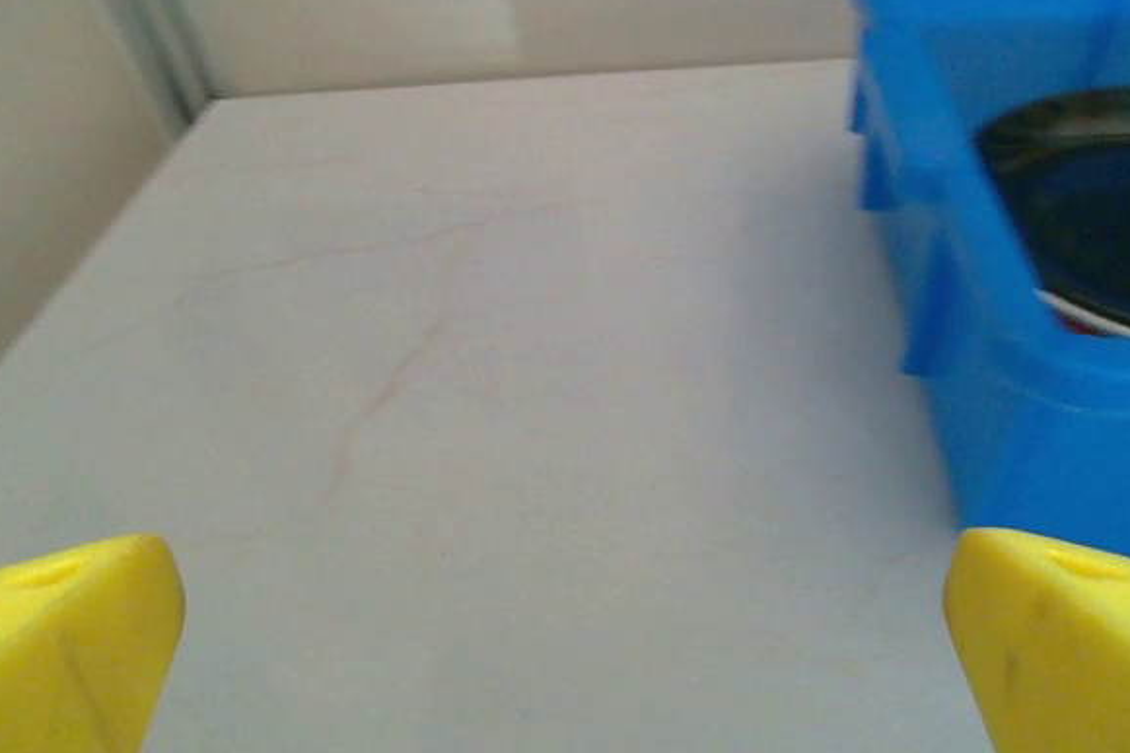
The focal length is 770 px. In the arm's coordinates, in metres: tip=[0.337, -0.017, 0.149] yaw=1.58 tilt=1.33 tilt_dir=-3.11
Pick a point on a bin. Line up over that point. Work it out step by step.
Bin: at (1012, 308)
Spot straight below the gripper: below the picture
Offset right in the picture ≈ 0.099 m
Offset up in the picture ≈ 0.078 m
Picture right, in the arm's axes = (cos(yaw), sin(yaw)) = (cos(1.58), sin(1.58)) = (-0.009, 1.000)
Picture up, in the arm's axes = (-sin(yaw), cos(yaw)) = (-1.000, -0.009)
Move = offset right × picture right + offset up × picture up = 0.099 × (-0.009, 1.000) + 0.078 × (-1.000, -0.009) = (-0.079, 0.098) m
New position = tip + move = (0.337, -0.017) + (-0.079, 0.098) = (0.258, 0.081) m
Distance to move = √((-0.079)² + 0.098²) = 0.126 m
Lined up to begin with (within 0.02 m)? 0.126 ≥ 0.02, so no
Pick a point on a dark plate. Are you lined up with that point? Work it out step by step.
Dark plate: at (1094, 203)
Spot straight below the gripper: below the picture
Offset right in the picture ≈ 0.193 m
Offset up in the picture ≈ 0.188 m
Picture right, in the arm's axes = (cos(yaw), sin(yaw)) = (cos(1.58), sin(1.58)) = (-0.009, 1.000)
Picture up, in the arm's axes = (-sin(yaw), cos(yaw)) = (-1.000, -0.009)
Move = offset right × picture right + offset up × picture up = 0.193 × (-0.009, 1.000) + 0.188 × (-1.000, -0.009) = (-0.190, 0.191) m
New position = tip + move = (0.337, -0.017) + (-0.190, 0.191) = (0.147, 0.174) m
Distance to move = √((-0.190)² + 0.191²) = 0.269 m
Lined up (within 0.02 m)? 0.269 ≥ 0.02, so no
